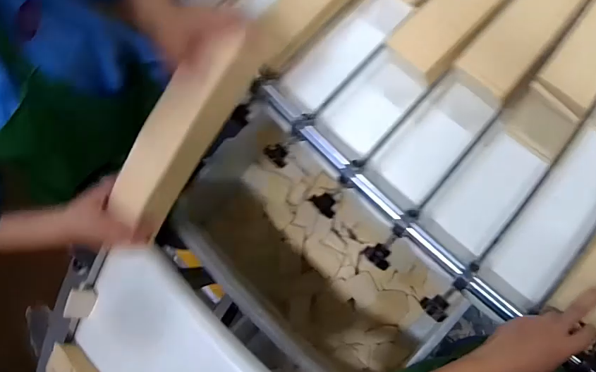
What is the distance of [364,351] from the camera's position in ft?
3.147

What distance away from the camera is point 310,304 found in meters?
0.984

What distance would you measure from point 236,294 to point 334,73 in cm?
60.1

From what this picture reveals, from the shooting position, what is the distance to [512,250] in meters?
0.467

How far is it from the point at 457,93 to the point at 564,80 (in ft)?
0.471

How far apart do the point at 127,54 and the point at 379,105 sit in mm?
413

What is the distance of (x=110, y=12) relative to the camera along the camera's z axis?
0.588 m

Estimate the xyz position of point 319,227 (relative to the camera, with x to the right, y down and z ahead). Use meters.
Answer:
(0.049, 0.099, 1.039)

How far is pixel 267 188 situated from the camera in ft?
3.552

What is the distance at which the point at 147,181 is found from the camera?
56.0 cm

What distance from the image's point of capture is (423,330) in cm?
94.7

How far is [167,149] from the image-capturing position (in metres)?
0.537

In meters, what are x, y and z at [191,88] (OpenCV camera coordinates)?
(-0.135, -0.113, 0.517)

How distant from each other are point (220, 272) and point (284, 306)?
0.172 metres

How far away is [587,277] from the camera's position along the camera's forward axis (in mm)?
397

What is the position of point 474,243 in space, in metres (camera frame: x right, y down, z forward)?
(0.212, 0.075, 0.497)
